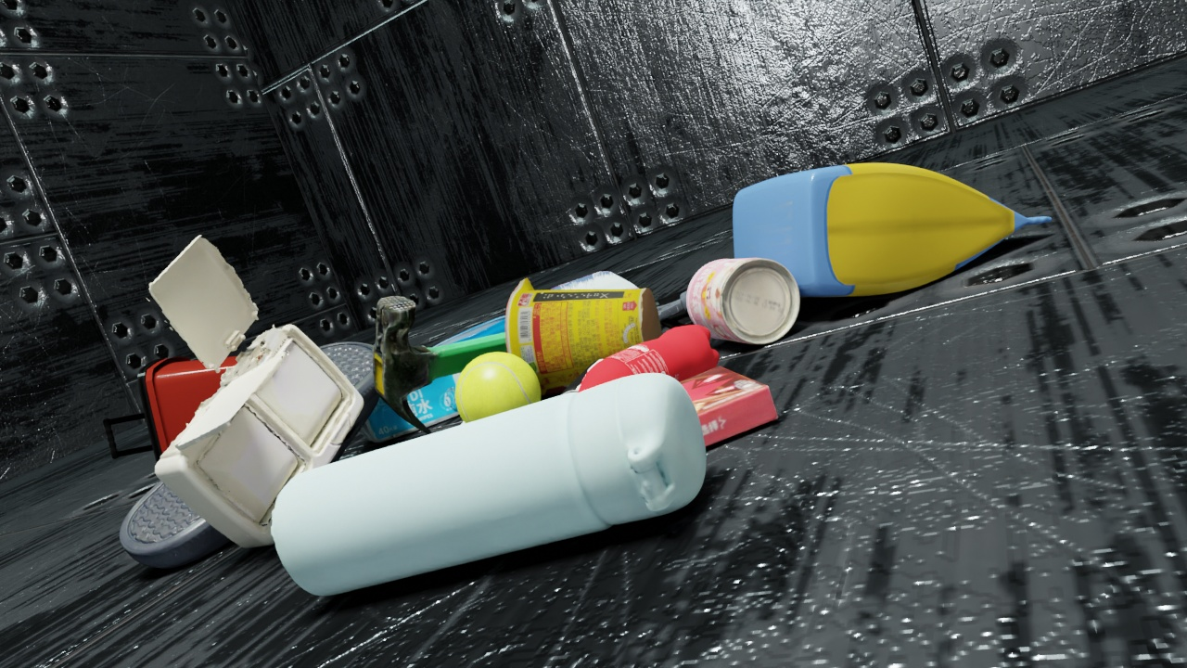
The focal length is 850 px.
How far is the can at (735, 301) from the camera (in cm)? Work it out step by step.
Edges: (685, 301), (800, 301)
True size across the line of sight ≈ 9.1 cm
Size in pixels = 800 - 685 = 115 px
Depth = focal length · true size / size in pixels = 850 · 9.1 / 115 = 67.3 cm
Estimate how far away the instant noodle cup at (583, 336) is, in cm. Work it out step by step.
Edges: (505, 333), (661, 333)
True size across the line of sight ≈ 13.0 cm
Size in pixels = 661 - 505 = 156 px
Depth = focal length · true size / size in pixels = 850 · 13.0 / 156 = 70.8 cm
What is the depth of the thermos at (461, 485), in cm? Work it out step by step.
Edges: (274, 543), (702, 430)
True size across the line of sight ≈ 21.3 cm
Size in pixels = √((702 - 274)² + (543 - 430)²) = 443 px
Depth = focal length · true size / size in pixels = 850 · 21.3 / 443 = 40.9 cm
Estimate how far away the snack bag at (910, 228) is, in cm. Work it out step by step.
Edges: (732, 236), (1051, 218)
True size across the line of sight ≈ 26.8 cm
Size in pixels = √((1051 - 732)² + (236 - 218)²) = 320 px
Depth = focal length · true size / size in pixels = 850 · 26.8 / 320 = 71.2 cm
